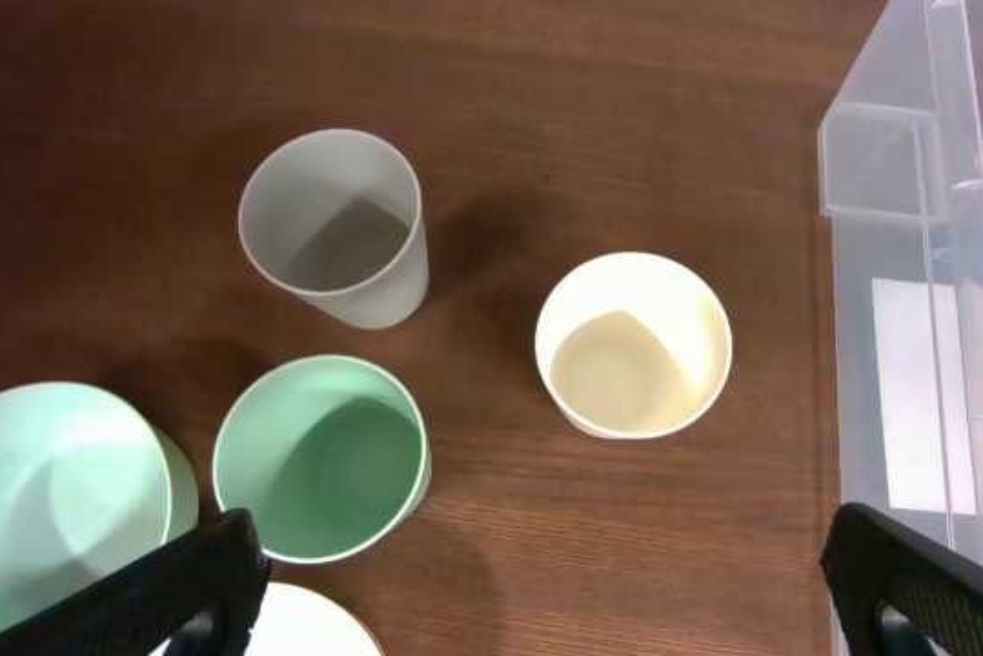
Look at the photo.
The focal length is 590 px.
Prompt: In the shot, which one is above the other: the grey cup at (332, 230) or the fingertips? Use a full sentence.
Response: The grey cup at (332, 230) appears above the fingertips in the shot.

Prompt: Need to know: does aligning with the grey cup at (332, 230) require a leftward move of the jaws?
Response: Yes.

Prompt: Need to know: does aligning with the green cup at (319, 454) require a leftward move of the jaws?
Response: Yes.

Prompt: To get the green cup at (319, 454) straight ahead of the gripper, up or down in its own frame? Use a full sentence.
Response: To aim directly at the green cup at (319, 454), the end effector must shift, in its own frame, down.

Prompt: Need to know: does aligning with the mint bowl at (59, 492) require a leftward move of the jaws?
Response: Yes.

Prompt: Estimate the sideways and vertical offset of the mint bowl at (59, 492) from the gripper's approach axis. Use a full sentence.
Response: The in-plane displacement from the gripper axis to the mint bowl at (59, 492) amounts to 24.1 centimeters to the left and 12.6 centimeters down.

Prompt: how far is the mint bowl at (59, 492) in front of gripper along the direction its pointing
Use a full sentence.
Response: The approach-axis offset between the TCP and the mint bowl at (59, 492) is 15.0 centimeters.

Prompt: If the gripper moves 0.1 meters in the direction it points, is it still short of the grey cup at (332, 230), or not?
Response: Yes.

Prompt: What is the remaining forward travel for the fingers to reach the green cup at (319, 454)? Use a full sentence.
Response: Only counting the approach direction, the green cup at (319, 454) is forward of the fingertip plane by 16.0 centimeters.

